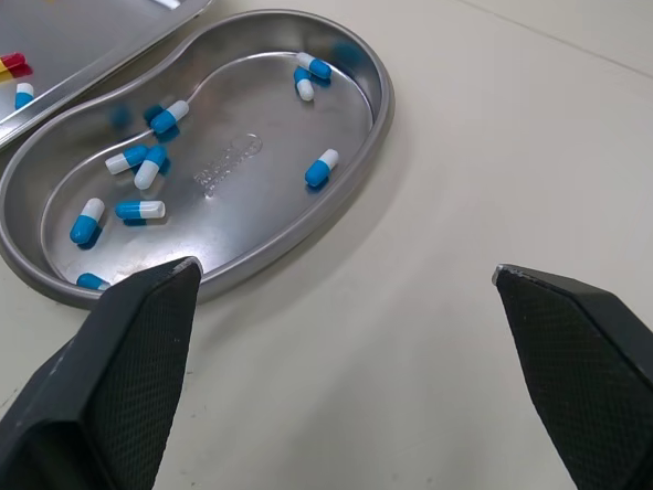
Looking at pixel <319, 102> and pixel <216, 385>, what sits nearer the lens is pixel <216, 385>.
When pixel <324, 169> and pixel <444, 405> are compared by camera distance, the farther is pixel <324, 169>.
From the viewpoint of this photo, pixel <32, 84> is 227 millimeters away.
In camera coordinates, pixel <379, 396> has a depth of 143 millimeters.
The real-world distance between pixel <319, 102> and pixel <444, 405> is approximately 154 millimeters.
